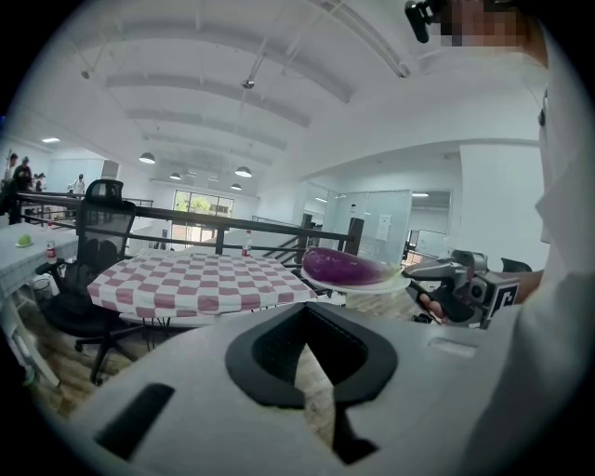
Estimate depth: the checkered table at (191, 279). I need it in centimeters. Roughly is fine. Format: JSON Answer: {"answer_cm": 58}
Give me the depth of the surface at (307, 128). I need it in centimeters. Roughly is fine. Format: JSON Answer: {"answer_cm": 328}
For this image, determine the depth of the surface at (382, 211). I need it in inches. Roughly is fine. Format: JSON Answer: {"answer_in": 140}
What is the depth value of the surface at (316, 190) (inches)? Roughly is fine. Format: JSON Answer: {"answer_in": 188}
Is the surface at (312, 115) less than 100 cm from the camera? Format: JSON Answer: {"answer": false}
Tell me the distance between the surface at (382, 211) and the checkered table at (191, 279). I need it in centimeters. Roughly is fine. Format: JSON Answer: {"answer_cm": 416}
